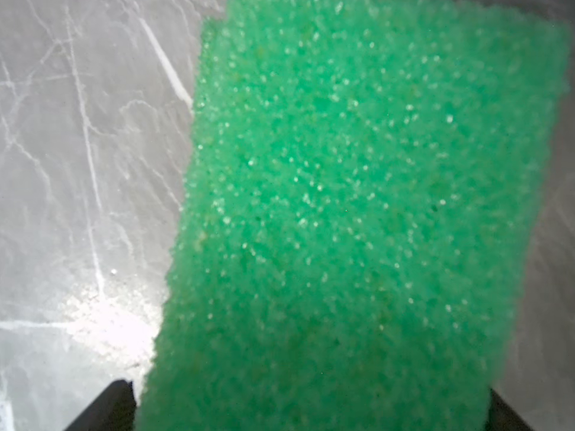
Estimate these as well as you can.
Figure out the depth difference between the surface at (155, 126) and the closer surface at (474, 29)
That's about 49 millimeters.
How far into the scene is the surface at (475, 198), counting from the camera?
About 75 millimeters.
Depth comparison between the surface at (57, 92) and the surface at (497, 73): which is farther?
The surface at (57, 92) is more distant.
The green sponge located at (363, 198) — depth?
Maybe 77 millimeters.
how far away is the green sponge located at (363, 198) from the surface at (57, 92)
It's about 103 millimeters.
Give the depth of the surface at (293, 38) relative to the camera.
It's 76 millimeters away.
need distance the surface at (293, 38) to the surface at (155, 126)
It comes to 62 millimeters.
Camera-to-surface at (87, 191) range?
Maybe 126 millimeters.
